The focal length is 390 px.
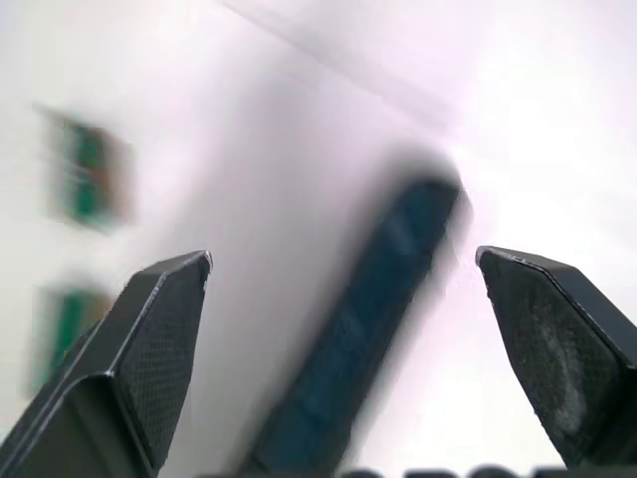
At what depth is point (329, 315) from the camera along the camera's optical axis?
175 mm

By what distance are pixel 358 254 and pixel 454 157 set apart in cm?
7.0

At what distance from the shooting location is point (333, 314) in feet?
0.58

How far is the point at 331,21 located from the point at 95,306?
0.611 ft

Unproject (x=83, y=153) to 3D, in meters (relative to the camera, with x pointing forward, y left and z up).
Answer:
(0.183, 0.110, 0.037)

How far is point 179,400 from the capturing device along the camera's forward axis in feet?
0.27

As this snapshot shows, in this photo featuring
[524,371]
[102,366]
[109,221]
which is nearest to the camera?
[102,366]

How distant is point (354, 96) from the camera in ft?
0.67

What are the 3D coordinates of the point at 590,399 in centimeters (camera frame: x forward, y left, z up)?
(6.3, -4.5, -2.8)

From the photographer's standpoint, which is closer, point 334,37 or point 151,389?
point 151,389

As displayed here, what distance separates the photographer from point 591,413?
0.06 metres

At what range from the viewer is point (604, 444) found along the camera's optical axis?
61mm

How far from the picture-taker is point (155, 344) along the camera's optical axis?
0.224 ft

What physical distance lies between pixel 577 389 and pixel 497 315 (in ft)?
0.09

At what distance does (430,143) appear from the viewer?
0.20m

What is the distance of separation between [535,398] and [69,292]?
7.15 inches

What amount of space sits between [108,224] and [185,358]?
0.12m

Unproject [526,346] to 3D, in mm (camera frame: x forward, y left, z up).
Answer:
(80, -44, -24)

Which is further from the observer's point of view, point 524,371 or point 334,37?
point 334,37

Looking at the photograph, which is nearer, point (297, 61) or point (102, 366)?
point (102, 366)

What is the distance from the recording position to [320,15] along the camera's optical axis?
211 millimetres

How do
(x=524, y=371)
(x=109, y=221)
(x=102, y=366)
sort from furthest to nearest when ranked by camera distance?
(x=109, y=221) > (x=524, y=371) > (x=102, y=366)

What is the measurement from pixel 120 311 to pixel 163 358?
0.01m
